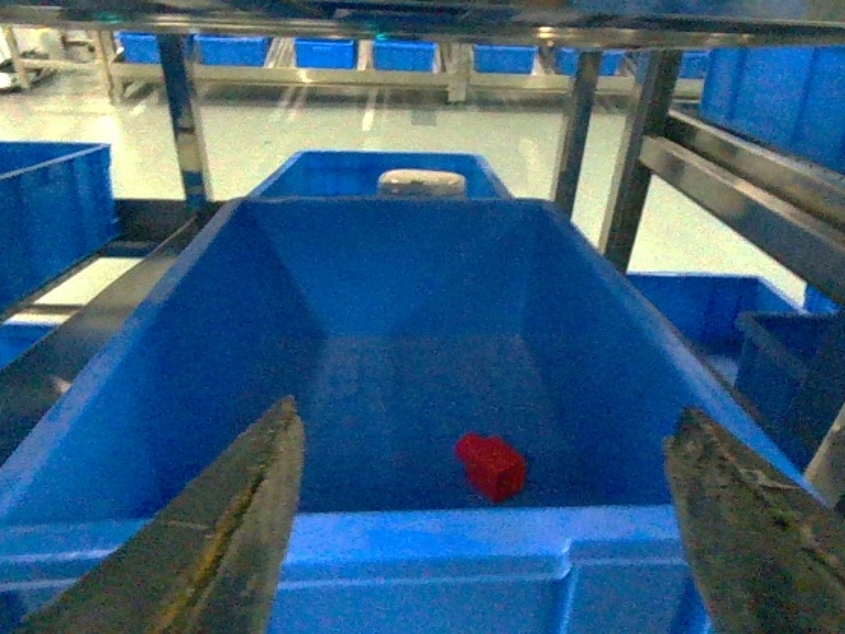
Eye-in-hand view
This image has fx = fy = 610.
<question>In screen terms, is the blue crate seen at (307,304) up or down from the red block seen at (493,463)?</question>
<answer>Up</answer>
<question>At a 8 centimeters opening, is the red block seen at (493,463) too wide for the gripper fingers? Reply YES or NO.</question>
<answer>NO</answer>
<question>For the blue crate seen at (307,304) to end up at the red block seen at (493,463), does it shift right or left?</question>
<answer>Right</answer>
<question>Does the blue crate seen at (307,304) lie farther from the camera than the red block seen at (493,463), or closer to it?</question>
<answer>Farther</answer>
